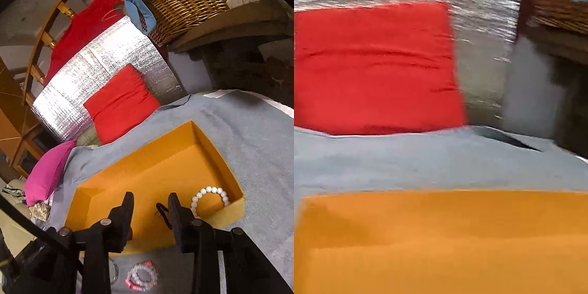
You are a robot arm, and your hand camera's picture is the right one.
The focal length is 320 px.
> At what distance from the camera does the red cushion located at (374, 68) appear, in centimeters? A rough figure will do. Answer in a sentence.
From the lens, the red cushion located at (374, 68) is about 73 centimeters away.
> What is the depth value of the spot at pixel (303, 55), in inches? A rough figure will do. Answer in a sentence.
Relative to the camera, the spot at pixel (303, 55) sits at a depth of 29 inches.
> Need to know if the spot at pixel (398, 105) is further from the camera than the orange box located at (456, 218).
yes
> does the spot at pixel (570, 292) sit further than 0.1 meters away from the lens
yes
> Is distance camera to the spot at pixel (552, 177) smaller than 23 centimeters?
no
